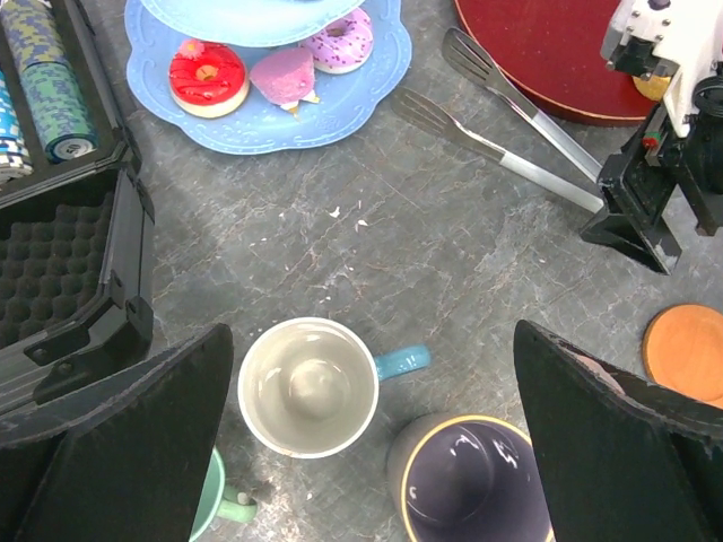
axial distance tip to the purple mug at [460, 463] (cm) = 3.9
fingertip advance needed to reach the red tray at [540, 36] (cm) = 40.4
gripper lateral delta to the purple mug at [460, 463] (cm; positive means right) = 6.4
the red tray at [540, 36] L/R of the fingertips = right
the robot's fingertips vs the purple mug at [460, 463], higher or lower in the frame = higher
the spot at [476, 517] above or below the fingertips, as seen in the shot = below
